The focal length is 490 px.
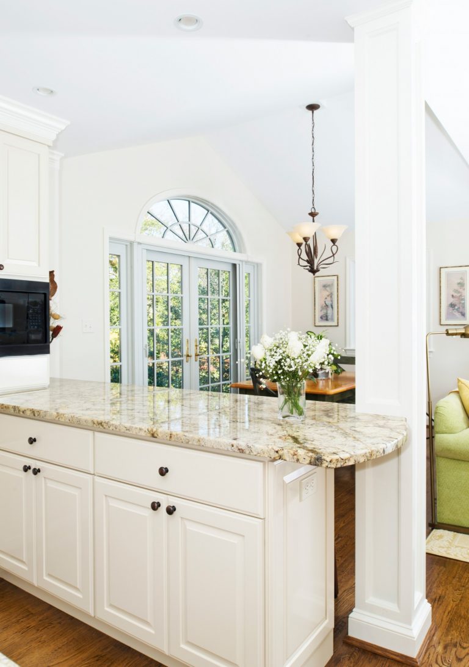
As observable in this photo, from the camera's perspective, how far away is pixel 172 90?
2.60 meters

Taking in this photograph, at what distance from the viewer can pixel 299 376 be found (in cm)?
184

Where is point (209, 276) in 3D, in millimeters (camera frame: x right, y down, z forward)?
(-283, -641, 5523)

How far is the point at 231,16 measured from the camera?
1936 mm

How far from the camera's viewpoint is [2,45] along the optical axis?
81.5 inches

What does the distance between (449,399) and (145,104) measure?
270 cm

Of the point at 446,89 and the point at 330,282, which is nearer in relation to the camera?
the point at 446,89

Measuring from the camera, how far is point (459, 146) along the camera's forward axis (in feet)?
12.2

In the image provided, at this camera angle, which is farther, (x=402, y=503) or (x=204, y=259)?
(x=204, y=259)

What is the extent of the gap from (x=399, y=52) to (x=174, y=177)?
3.31 metres

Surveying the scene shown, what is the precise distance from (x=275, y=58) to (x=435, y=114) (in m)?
1.21

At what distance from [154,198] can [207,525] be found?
365 centimetres

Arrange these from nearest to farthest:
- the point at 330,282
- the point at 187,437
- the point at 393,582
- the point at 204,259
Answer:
1. the point at 187,437
2. the point at 393,582
3. the point at 204,259
4. the point at 330,282

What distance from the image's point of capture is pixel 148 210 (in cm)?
462

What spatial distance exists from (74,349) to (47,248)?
1271mm

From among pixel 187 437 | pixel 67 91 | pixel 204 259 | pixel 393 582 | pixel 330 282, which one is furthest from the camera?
pixel 330 282

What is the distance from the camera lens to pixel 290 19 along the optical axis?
195cm

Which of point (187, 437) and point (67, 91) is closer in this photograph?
point (187, 437)

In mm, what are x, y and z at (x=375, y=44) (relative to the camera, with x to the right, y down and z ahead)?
(550, -1124, 1925)

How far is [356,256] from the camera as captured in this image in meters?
1.99

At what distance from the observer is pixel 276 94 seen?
9.38 ft

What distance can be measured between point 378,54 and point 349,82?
3.26ft

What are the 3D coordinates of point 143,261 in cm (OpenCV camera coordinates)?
(-85, -67, 463)
